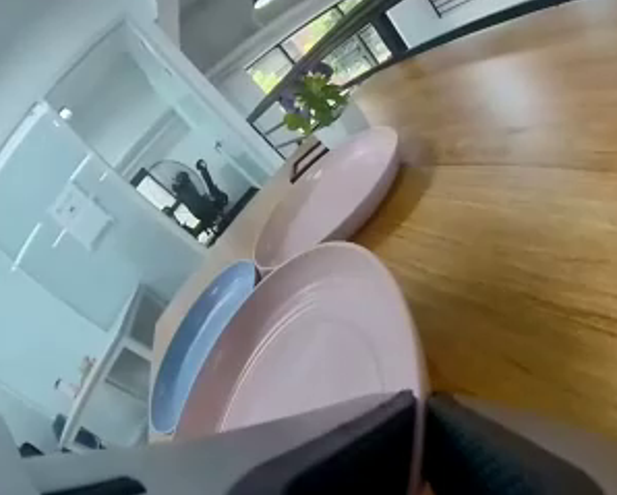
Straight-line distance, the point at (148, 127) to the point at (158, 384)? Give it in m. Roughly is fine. 4.71
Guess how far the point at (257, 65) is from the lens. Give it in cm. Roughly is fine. 507
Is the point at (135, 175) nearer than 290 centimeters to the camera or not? No.
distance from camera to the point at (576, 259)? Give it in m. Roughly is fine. 0.13
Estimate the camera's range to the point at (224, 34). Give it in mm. 4453
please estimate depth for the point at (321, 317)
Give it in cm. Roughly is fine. 19
